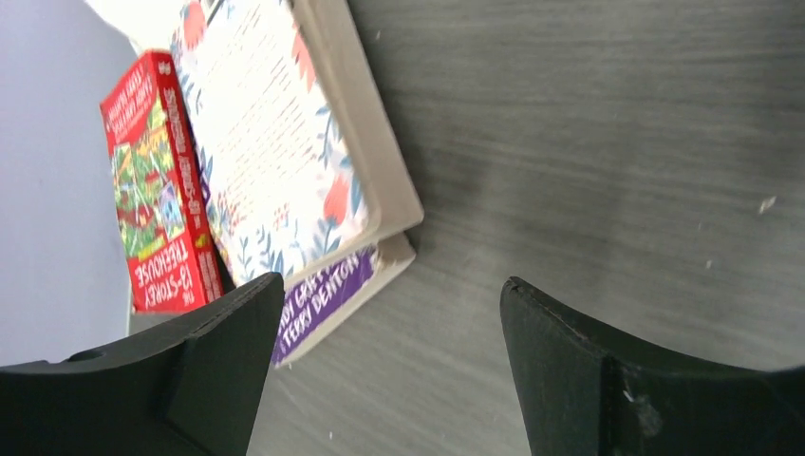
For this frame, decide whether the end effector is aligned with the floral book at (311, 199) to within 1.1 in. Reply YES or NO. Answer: NO
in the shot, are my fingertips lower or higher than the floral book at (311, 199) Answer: lower
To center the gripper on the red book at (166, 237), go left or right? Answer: left
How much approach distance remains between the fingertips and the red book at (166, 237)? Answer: about 12.6 cm
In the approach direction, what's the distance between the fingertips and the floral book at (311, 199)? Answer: about 5.8 cm
